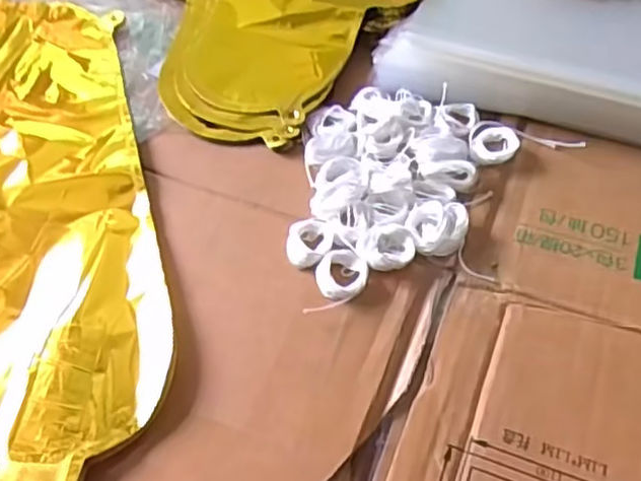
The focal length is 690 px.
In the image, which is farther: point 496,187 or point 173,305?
point 496,187

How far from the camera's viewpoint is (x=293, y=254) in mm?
390

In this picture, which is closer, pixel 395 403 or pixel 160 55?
pixel 395 403

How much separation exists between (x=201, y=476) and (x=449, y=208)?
0.650 feet

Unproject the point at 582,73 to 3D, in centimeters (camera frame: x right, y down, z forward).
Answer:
(17.0, -10.8, 45.3)

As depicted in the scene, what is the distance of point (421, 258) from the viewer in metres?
0.394

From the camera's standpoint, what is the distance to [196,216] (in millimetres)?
420

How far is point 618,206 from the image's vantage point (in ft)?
1.355

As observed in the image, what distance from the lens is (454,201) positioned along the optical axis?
0.406 metres

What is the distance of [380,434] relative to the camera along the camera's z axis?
335mm

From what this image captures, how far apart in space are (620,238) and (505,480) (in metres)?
0.161

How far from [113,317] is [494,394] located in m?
0.199

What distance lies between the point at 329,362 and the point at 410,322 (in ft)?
0.162

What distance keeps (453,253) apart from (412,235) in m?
0.025

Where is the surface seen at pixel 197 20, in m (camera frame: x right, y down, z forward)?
(-0.096, -0.171, 0.538)

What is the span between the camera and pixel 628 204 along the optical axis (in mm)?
414

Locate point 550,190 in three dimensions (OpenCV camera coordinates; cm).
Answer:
(13.9, -3.0, 42.3)

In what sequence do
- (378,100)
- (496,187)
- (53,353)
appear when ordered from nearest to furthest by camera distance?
1. (53,353)
2. (496,187)
3. (378,100)

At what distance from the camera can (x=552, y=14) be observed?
503 millimetres

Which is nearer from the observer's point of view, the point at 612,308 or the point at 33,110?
the point at 612,308

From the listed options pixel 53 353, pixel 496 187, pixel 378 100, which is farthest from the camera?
pixel 378 100

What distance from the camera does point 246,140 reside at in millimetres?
455
